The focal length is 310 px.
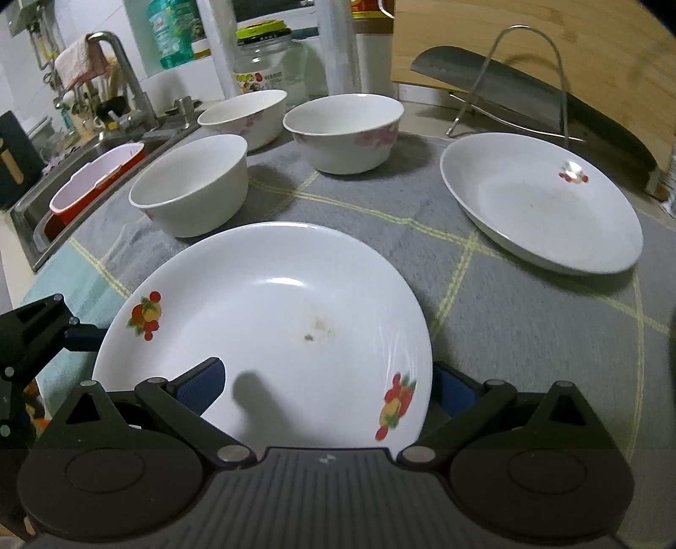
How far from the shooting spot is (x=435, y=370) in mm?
124

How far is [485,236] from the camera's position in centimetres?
20.5

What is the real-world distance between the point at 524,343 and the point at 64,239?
504 mm

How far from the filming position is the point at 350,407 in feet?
0.46

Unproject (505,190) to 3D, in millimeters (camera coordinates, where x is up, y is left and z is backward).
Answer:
(85, -152, -229)

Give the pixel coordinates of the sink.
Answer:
[64, 199]

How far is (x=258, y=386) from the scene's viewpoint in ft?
0.51

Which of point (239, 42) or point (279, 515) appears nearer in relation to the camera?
point (279, 515)

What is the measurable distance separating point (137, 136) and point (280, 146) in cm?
44.9

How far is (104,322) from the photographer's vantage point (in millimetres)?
200

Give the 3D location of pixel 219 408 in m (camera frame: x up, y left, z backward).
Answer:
(-0.062, 0.057, -0.149)

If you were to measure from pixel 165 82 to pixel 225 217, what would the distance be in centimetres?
66.2

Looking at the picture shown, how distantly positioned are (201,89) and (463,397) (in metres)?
0.75

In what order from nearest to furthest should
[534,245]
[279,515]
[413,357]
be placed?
[279,515] → [413,357] → [534,245]

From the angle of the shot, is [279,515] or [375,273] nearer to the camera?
[279,515]

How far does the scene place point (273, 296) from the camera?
18.6 cm

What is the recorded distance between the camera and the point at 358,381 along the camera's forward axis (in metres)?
0.15

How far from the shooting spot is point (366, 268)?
6.41 inches
